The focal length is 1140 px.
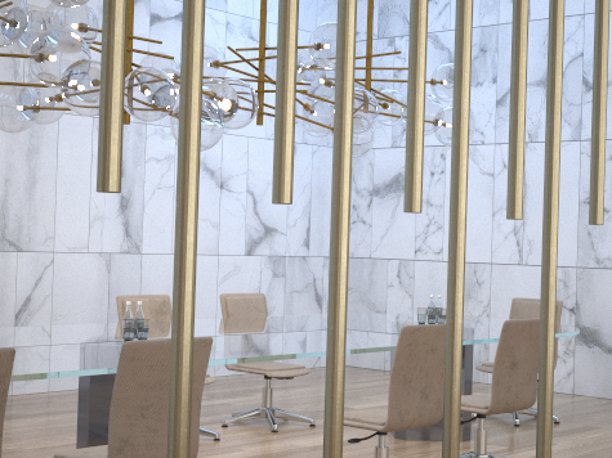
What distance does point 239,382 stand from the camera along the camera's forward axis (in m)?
11.3

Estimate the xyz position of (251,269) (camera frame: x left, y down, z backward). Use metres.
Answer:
(0.57, 0.43, -12.09)

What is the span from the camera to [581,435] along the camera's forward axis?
873 cm

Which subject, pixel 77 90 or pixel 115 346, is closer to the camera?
pixel 77 90

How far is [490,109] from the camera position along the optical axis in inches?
469

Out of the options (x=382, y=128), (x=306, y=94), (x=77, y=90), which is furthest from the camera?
(x=382, y=128)

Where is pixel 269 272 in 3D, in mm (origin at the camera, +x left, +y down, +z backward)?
(386, 464, -12290)

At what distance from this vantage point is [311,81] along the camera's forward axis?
7318 mm

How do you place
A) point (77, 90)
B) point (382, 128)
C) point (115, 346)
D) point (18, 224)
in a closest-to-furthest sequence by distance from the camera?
point (77, 90) < point (115, 346) < point (18, 224) < point (382, 128)

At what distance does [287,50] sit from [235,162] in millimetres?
10656

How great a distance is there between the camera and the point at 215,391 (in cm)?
1060

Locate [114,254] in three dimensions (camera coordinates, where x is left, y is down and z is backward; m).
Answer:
(1.80, 0.24, -10.75)

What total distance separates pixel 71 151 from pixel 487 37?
452 centimetres

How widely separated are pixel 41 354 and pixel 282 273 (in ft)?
22.8

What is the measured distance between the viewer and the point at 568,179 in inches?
443

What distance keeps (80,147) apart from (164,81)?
4.88 metres

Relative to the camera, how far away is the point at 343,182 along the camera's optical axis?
1.34m

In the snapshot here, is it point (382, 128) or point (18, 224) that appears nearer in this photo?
point (18, 224)

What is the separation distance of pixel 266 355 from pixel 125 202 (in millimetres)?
5320

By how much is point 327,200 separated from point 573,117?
305 centimetres

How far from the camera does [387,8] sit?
12.9 meters

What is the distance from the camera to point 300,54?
8279 millimetres

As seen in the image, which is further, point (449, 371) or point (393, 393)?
point (393, 393)
